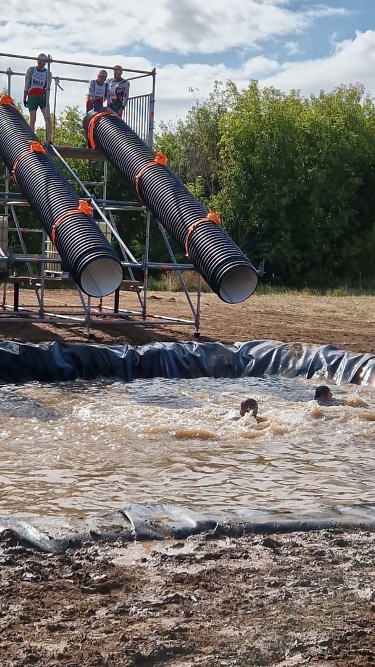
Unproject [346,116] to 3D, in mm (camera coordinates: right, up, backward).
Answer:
(5467, 7478, -27812)

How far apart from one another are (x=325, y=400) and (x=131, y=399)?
2138 millimetres

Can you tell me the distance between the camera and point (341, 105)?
2859 cm

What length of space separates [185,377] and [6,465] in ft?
15.4

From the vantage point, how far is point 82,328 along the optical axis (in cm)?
1243

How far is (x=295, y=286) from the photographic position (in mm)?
25828

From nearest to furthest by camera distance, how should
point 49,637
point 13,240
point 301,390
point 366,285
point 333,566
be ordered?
point 49,637, point 333,566, point 301,390, point 13,240, point 366,285

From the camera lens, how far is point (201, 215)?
11930mm

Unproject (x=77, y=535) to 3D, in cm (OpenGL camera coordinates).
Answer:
(-56, -102, -409)

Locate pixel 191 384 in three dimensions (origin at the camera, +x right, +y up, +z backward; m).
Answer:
(0.05, -0.64, -10.12)

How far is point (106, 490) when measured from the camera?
221 inches

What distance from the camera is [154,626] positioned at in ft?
10.4

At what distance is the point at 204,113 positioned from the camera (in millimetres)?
36531

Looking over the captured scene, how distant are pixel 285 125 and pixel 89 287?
60.5 ft

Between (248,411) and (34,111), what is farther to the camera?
(34,111)

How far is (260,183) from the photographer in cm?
2703

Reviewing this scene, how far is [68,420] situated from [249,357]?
3744 millimetres

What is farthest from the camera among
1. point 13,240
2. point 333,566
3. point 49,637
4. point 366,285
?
point 366,285

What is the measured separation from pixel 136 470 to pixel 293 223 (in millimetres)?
21345

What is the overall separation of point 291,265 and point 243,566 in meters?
22.9

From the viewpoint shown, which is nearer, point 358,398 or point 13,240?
point 358,398

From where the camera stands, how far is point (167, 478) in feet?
19.6

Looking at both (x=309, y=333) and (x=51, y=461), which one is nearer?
(x=51, y=461)
